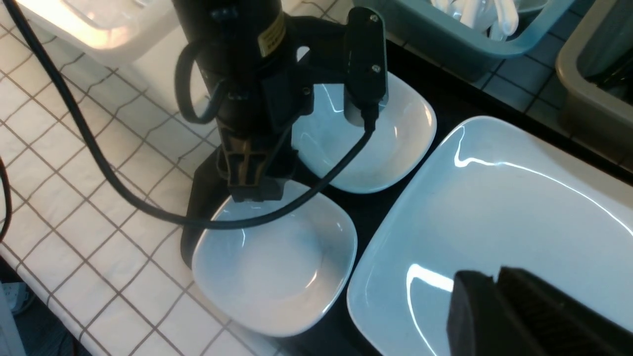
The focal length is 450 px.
How far away from the viewer does the spot at pixel (235, 319) sit in cm?
36.2 cm
Is the yellow label at pixel (273, 36) nearer than 60 cm to the camera or not? Write 1 for yes and 0 for no.
1
Camera-to-spot at pixel (299, 224) range in cm?
40.6 cm
the spot at pixel (590, 156) further than 60 cm from cam
Write 1 for yes and 0 for no.
0
Determine whether the spot at pixel (1, 171) is positioned at a distance of less than 70 cm from the camera. Write 1 for yes and 0 for no.
1
which is deeper the spot at pixel (600, 260) or the spot at pixel (614, 69)
the spot at pixel (614, 69)
Is the spot at pixel (538, 107) in excess of 84 cm from the lens? Write 1 for yes and 0 for no.
0
What's the spatial distance between the spot at pixel (600, 260) and the yellow label at pixel (273, 36) in cm?
31.9 cm
